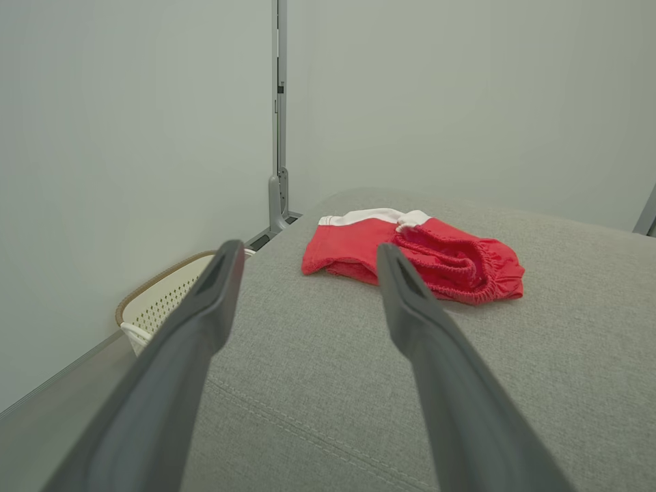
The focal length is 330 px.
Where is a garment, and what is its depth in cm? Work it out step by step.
Pixel: (430, 255)
Opposite edges: (314, 233), (524, 272)
Size in pixels = √((524 - 314)² + (272 - 233)²) = 214 px
Real size ≈ 24.0 cm
Depth = focal length · real size / size in pixels = 330 · 24.0 / 214 = 37.0 cm
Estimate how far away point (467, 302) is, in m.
0.32
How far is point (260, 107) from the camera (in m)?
0.88
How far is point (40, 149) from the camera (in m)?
0.47
